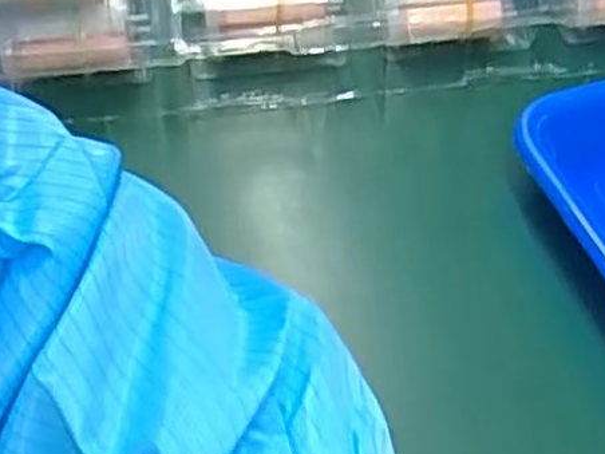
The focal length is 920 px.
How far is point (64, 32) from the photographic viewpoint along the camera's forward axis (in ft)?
1.455

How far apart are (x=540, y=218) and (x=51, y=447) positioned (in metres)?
0.255

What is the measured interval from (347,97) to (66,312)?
22.5 cm

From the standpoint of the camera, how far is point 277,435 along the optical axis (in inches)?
10.39

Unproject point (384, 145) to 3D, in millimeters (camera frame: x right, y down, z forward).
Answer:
(41, -40, 450)

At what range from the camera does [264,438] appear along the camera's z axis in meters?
0.263

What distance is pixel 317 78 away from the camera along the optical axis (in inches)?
18.21

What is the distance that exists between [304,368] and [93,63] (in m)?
0.222

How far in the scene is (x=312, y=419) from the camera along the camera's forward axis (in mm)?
262

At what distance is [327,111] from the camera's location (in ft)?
1.490

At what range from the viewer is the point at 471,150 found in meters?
0.442

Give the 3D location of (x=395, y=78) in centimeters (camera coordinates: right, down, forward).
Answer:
(4.7, -7.4, 45.8)

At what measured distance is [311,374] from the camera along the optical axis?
27.4cm

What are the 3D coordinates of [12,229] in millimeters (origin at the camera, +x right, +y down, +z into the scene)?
(-82, 1, 271)

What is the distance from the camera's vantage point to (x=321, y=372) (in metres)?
0.278
